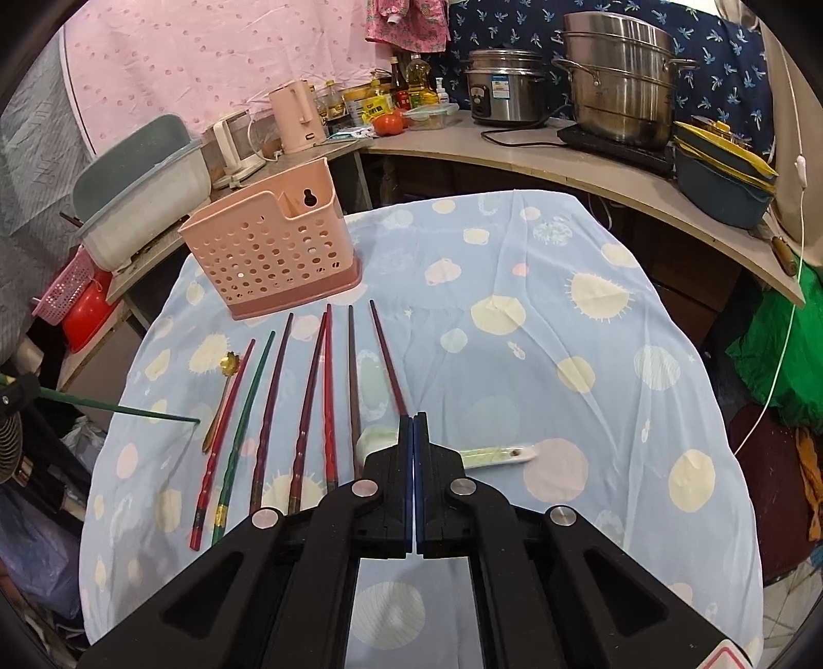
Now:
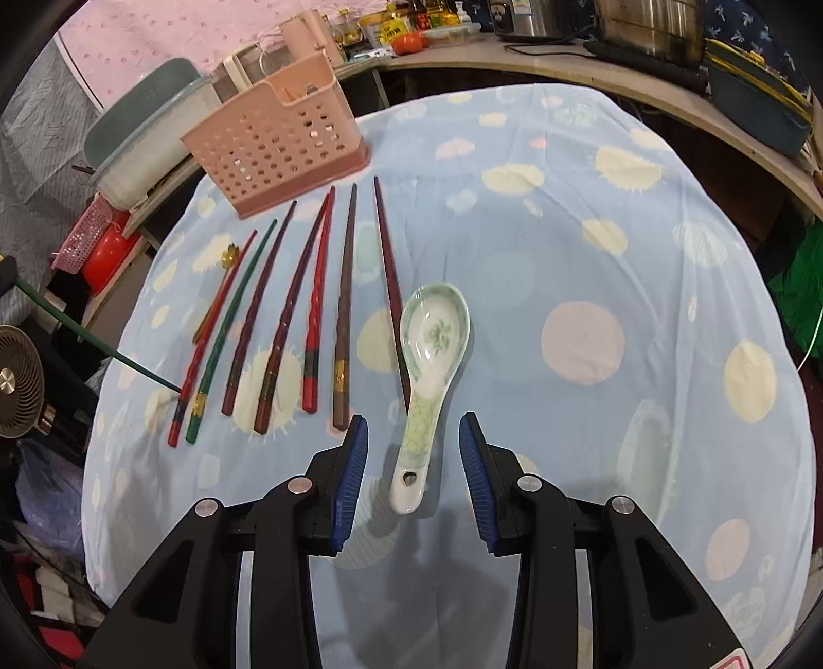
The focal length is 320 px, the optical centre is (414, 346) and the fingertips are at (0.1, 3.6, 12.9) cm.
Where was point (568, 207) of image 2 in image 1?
[545, 348]
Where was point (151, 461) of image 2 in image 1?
[167, 558]
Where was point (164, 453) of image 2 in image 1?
[184, 553]
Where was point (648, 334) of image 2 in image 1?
[607, 459]
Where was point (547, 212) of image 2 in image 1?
[528, 354]
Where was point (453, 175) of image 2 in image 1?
[444, 307]
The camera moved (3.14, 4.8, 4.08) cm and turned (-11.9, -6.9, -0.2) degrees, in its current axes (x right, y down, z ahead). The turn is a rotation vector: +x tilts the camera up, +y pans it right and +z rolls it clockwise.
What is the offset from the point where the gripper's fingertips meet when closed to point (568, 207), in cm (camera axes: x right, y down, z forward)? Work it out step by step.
Match in image 1: (545, 348)
Lens distortion: too large to triangulate
Estimated depth ≈ 19.1 cm
Right of the camera ≈ 10.8 cm
Down from the camera ≈ -9.8 cm
From the fingertips = (right, down, depth) − fingertips = (10.8, -9.8, 19.1) − (0.1, 3.6, 12.9) = (10.7, -13.4, 6.2) cm
Would the fingertips close on that exact spot? no
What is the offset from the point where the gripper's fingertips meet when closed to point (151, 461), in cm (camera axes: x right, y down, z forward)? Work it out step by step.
Match in image 1: (167, 558)
Lens distortion: noticeable, but triangulation still works here
With the camera's turn undone = (167, 558) rotated by (11.9, 6.9, 0.2) degrees = (243, 461)
Shift in x = 243 − 151 = 92 px
Pixels from centre = 243 − 414 = -171 px
Depth = (focal length × move right − pixels from centre × move ahead) ÷ shift = (320 × 3.14 − (-171) × 4.08) ÷ 92 = (1004.8 − (-697.68)) ÷ 92 = 1702.48 ÷ 92 = 18.5 cm
Right of the camera ≈ -21.8 cm
Down from the camera ≈ 9.6 cm
From the fingertips = (right, down, depth) − fingertips = (-21.8, 9.6, 18.5) − (0.1, 3.6, 12.9) = (-21.9, 6.0, 5.6) cm
Would the fingertips close on that exact spot? no
